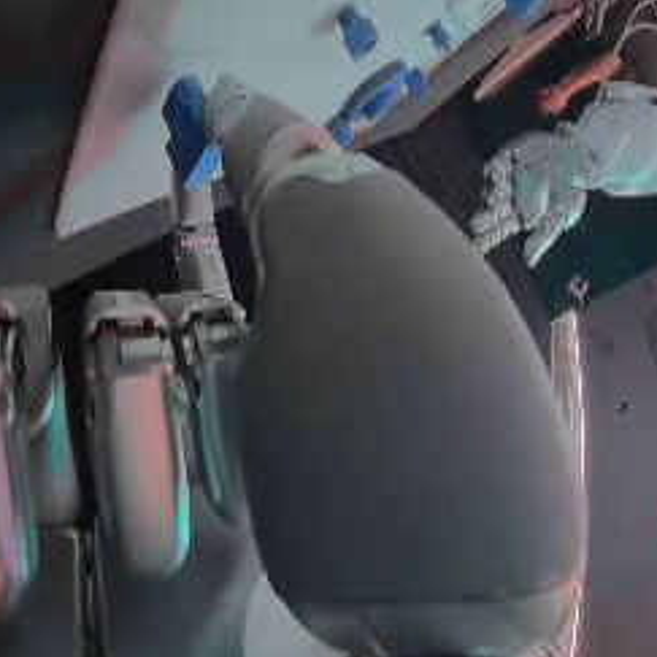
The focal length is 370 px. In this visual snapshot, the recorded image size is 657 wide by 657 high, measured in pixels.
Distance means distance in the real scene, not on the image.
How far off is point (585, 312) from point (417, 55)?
254.9cm

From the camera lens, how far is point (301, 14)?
0.107 m

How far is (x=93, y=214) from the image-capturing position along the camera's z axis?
0.510 ft

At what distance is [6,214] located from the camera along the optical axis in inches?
4.23

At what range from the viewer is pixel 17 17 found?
5.2 centimetres

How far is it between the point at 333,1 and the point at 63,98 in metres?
0.098

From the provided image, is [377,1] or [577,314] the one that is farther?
[577,314]

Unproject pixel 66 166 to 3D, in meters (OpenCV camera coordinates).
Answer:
(-0.104, -0.049, 0.114)

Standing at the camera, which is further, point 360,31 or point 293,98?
point 293,98

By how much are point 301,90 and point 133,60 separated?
120 millimetres

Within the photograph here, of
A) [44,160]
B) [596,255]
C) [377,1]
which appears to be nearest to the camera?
[44,160]

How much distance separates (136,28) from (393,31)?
0.167m

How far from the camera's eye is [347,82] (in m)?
0.231

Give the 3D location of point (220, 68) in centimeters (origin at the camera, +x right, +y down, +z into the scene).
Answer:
(-3.8, -7.4, 11.3)

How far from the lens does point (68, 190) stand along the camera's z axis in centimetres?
12.3

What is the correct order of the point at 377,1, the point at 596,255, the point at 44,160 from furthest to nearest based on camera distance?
1. the point at 596,255
2. the point at 377,1
3. the point at 44,160

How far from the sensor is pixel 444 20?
23.6cm

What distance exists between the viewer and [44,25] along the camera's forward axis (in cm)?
5.9

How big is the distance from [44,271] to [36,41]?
5.96 inches

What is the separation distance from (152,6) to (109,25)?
1.7cm

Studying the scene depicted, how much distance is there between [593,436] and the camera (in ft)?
5.175

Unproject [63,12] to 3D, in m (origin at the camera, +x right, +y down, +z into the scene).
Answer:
(-0.066, -0.062, 0.060)
